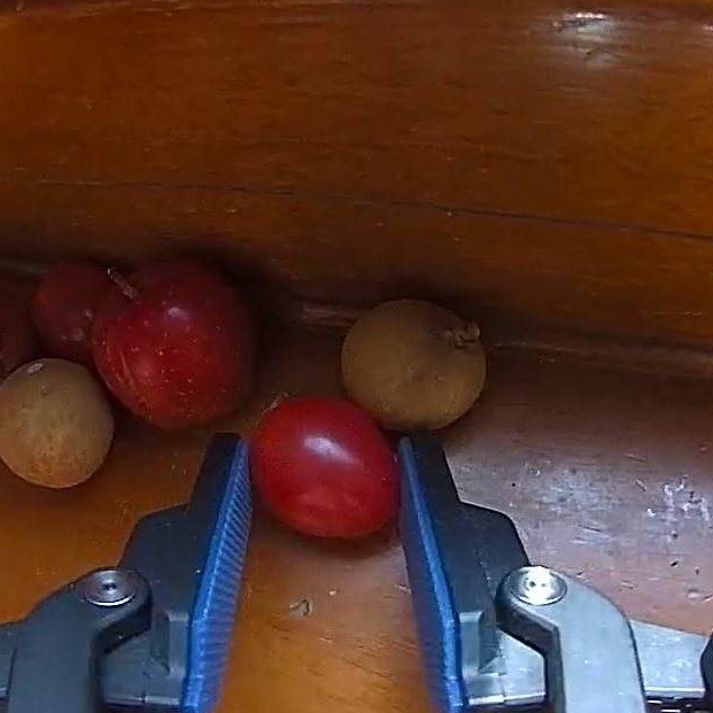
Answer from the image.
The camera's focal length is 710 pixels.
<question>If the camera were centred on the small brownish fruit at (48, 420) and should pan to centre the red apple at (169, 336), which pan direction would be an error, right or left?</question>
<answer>Left.</answer>
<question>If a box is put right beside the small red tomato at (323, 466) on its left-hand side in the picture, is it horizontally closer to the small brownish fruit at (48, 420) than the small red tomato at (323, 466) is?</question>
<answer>Yes.</answer>
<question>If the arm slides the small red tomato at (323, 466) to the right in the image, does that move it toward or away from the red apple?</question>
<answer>Away from.</answer>
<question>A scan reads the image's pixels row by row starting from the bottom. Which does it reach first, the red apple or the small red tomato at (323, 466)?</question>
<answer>The small red tomato.</answer>
